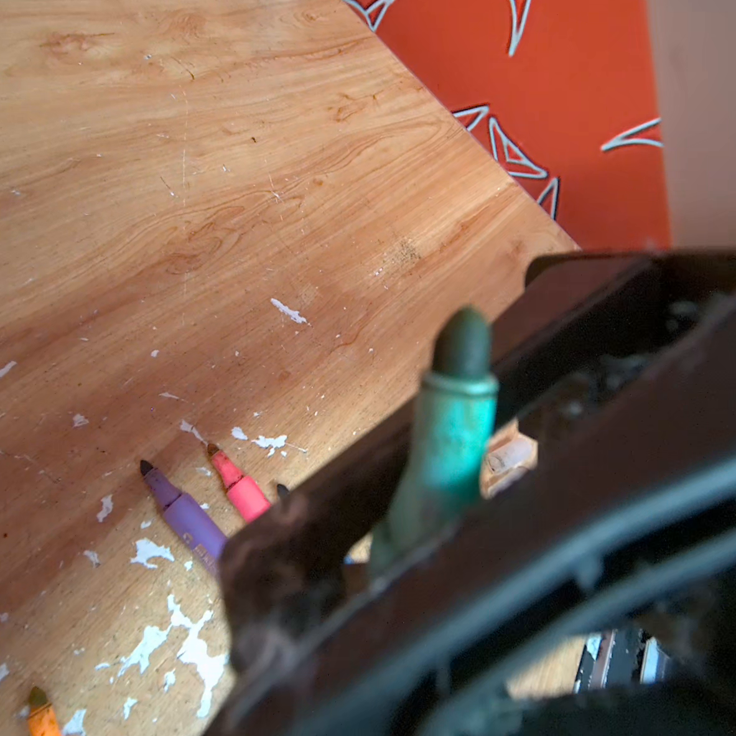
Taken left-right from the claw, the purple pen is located 84 mm left.
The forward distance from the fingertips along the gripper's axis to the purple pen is 90 mm.
